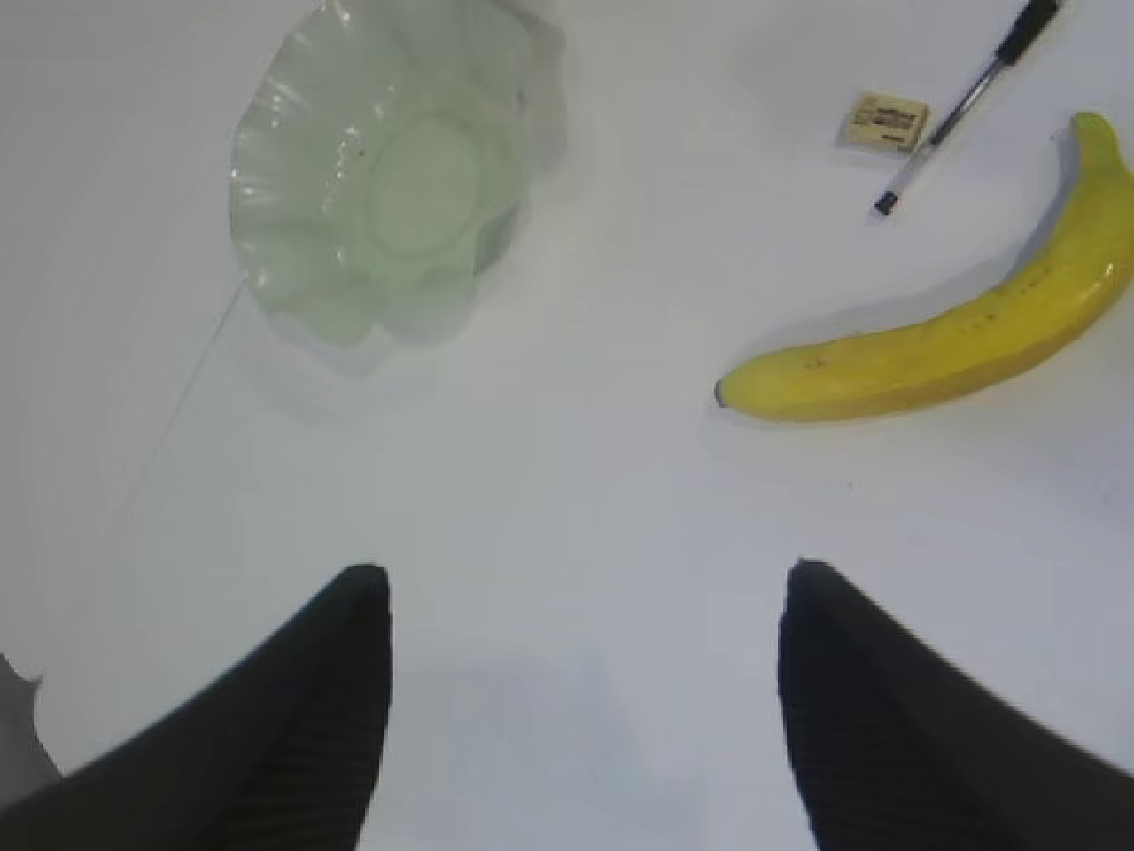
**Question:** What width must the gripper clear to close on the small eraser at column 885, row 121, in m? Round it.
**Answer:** 0.03 m

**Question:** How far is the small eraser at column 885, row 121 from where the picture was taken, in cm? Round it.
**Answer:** 41 cm

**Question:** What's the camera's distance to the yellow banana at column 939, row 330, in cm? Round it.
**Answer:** 36 cm

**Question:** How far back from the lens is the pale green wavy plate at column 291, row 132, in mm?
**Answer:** 545 mm

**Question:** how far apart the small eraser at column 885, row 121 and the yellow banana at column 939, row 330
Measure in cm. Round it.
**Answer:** 11 cm

